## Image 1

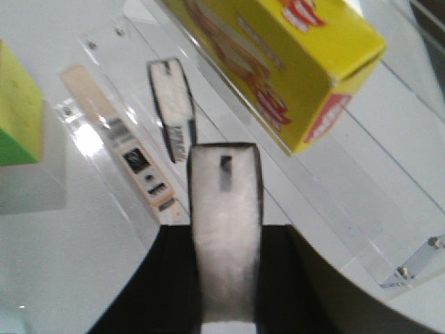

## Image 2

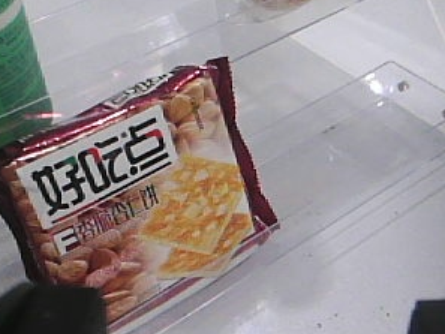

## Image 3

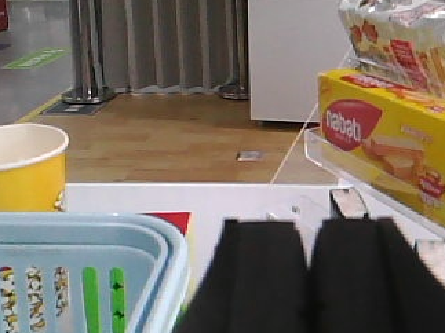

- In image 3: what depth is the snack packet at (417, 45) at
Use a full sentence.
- The range from the camera to the snack packet at (417, 45) is 55.5 centimeters.
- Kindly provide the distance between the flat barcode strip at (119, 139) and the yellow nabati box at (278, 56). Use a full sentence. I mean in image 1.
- The flat barcode strip at (119, 139) and the yellow nabati box at (278, 56) are 17.1 centimeters apart.
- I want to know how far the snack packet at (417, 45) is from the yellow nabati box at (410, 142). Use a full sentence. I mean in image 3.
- The distance from the snack packet at (417, 45) to the yellow nabati box at (410, 142) is 8.4 centimeters.
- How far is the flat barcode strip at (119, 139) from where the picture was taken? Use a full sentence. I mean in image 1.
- The z-distance from the camera to the flat barcode strip at (119, 139) is 30.2 centimeters.
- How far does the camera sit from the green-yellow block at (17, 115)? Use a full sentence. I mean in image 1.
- Along the camera's viewing axis, the green-yellow block at (17, 115) is 33.4 centimeters out.
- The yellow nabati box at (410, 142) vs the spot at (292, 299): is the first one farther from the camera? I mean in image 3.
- yep
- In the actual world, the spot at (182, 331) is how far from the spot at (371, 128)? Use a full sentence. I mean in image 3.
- A straight line from the spot at (182, 331) to the spot at (371, 128) would be 52.1 centimeters long.
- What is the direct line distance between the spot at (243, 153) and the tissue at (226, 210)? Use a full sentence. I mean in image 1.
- The actual distance between the spot at (243, 153) and the tissue at (226, 210) is close to 1.7 centimeters.
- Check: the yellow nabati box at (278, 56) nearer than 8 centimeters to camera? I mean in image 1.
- nope
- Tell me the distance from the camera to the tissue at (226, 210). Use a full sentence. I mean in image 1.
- The camera is separated from the tissue at (226, 210) by 9.8 centimeters.
